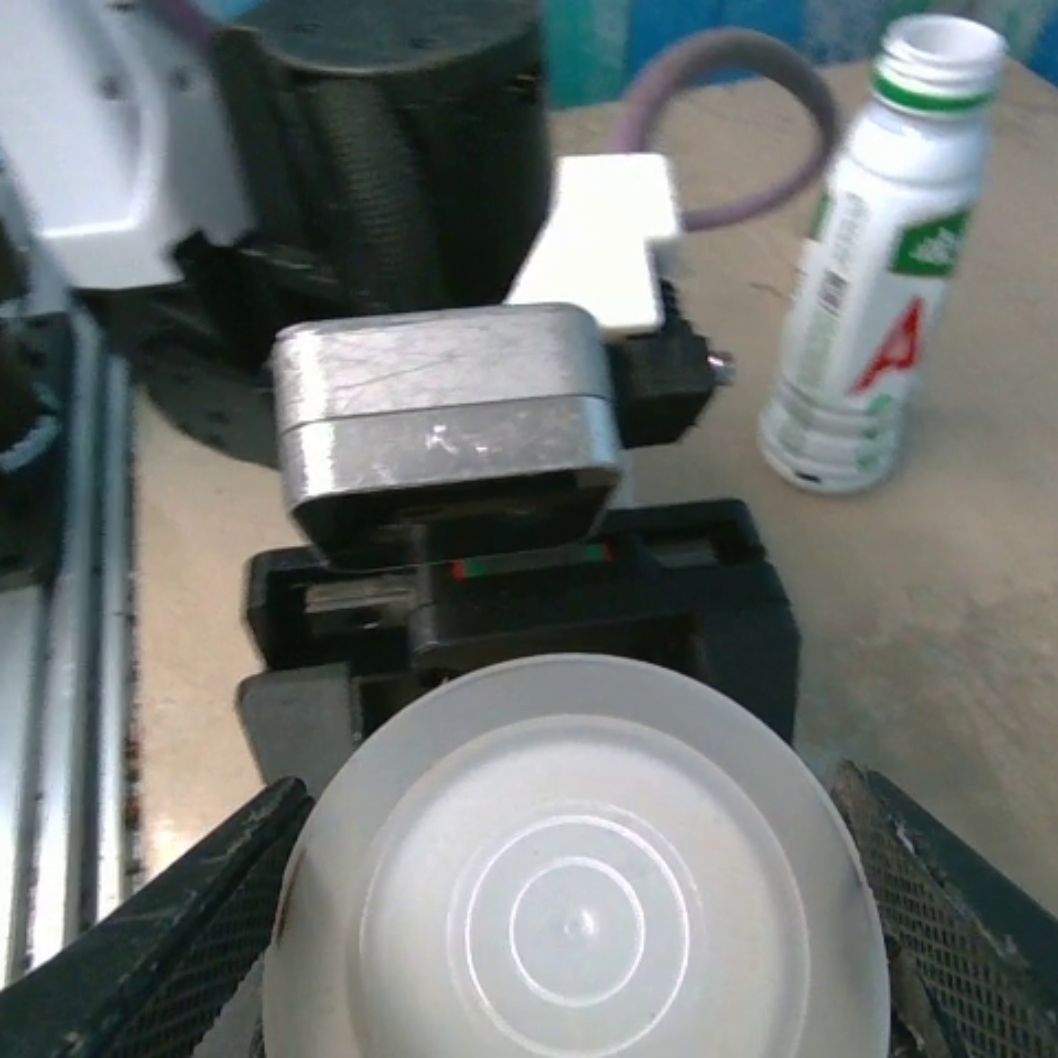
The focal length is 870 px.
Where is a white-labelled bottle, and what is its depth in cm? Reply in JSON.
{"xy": [873, 265], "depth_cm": 32.2}
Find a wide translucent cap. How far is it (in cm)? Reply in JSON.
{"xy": [576, 904], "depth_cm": 8.0}
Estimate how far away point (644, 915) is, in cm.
8.0
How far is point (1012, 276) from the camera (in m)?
0.53
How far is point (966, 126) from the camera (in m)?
0.29
